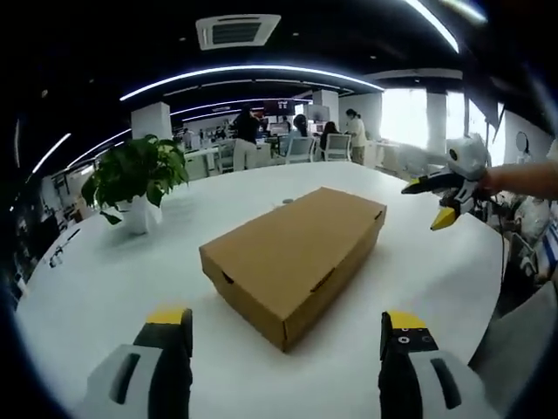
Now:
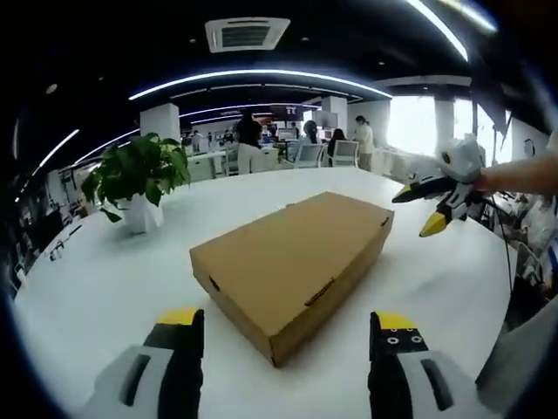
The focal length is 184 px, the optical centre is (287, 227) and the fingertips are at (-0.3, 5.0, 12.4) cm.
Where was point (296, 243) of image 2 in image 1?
[299, 238]
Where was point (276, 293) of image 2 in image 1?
[285, 282]
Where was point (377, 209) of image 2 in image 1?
[371, 204]
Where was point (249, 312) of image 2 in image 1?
[262, 300]
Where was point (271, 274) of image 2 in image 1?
[279, 266]
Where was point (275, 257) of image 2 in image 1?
[281, 251]
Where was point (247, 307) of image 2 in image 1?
[260, 296]
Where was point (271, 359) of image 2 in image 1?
[281, 342]
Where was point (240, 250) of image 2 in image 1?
[248, 247]
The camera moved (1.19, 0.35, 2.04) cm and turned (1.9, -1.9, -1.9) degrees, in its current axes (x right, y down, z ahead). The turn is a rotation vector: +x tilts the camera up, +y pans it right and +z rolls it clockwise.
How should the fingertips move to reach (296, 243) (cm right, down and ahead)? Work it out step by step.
Match in image 1: (299, 238)
Lens distortion: small
With the camera's turn undone = (299, 238) rotated by (-1.9, 1.9, 1.9) degrees = (305, 245)
Shift in x = 305 - 296 = 9 px, too small to triangulate
Depth by eye: about 21.7 cm
Right of the camera = (x - centre x) * depth / focal length = (296 - 287) * 21.7 / 184 = 1.1 cm
Down from the camera = (y - centre y) * depth / focal length = (243 - 227) * 21.7 / 184 = 1.9 cm
Offset = (right, down, depth) - fingertips = (1.1, 1.9, 21.7) - (-0.3, 5.0, 12.4) = (1.4, -3.1, 9.3) cm
Between the fingers? no
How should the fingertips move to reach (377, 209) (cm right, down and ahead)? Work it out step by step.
Match in image 1: (371, 204)
Lens distortion: small
With the camera's turn undone = (371, 204) rotated by (-1.9, 1.9, 1.9) degrees = (379, 213)
Shift in y = 213 - 209 = 4 px, too small to triangulate
Depth by eye: about 29.7 cm
Right of the camera: about 16.0 cm
Down from the camera: about -3.1 cm
Offset = (right, down, depth) - fingertips = (16.0, -3.1, 29.7) - (-0.3, 5.0, 12.4) = (16.3, -8.1, 17.3) cm
Between the fingers? no
